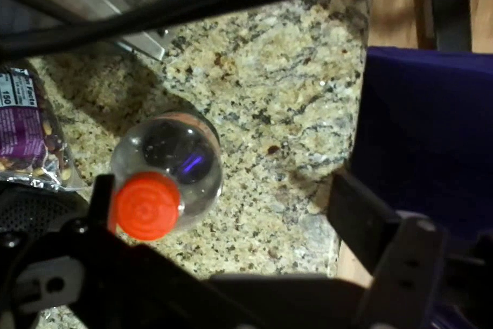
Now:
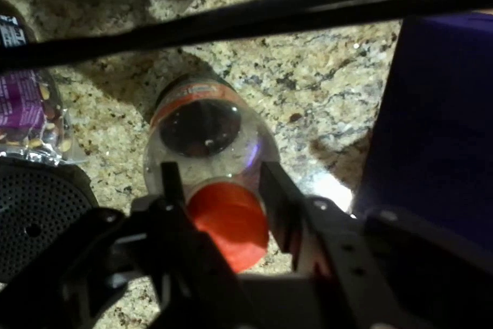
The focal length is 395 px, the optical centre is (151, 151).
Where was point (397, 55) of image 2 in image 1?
[365, 89]
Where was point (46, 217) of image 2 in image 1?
hidden
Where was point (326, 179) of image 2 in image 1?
[308, 208]
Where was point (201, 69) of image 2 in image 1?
[184, 107]
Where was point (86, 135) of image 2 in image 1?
[87, 167]
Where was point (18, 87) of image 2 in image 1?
[23, 123]
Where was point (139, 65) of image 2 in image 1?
[131, 106]
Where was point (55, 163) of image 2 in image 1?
[55, 188]
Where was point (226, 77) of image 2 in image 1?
[207, 115]
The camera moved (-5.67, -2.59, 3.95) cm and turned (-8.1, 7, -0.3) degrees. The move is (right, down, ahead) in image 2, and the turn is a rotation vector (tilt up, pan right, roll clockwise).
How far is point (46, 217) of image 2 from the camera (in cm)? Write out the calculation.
Match in image 1: hidden, so can't triangulate
Depth ~ 34.8 cm
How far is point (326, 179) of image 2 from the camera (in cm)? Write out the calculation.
Match in image 1: (308, 208)
Lens distortion: small
Without the rotation = (308, 208) rotated by (8.1, -7, 0.3) degrees = (253, 151)
Disparity in x = 253 - 326 = -73 px
Pixels from centre = 253 - 151 = 102 px
Depth = (focal length * move right - pixels from centre * move ahead) / disparity = (395 * (-5.67) - 102 * 3.95) / (-73) = (-2239.65 - 402.9) / (-73) = -2642.55 / (-73) = 36.2 cm
